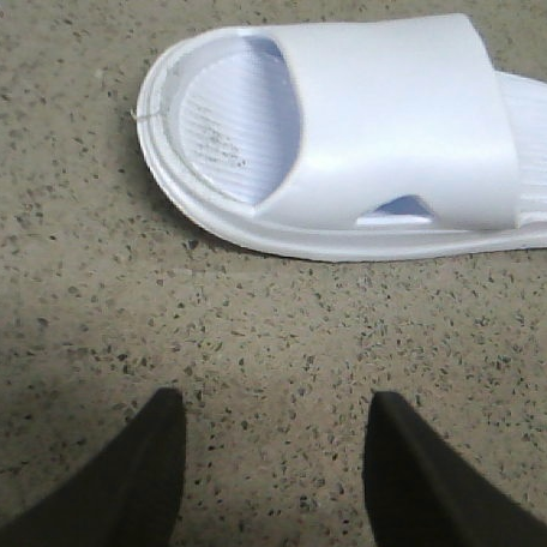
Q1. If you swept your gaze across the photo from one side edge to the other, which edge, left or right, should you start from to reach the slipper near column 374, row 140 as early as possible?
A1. right

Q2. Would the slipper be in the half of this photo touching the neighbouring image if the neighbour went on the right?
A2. yes

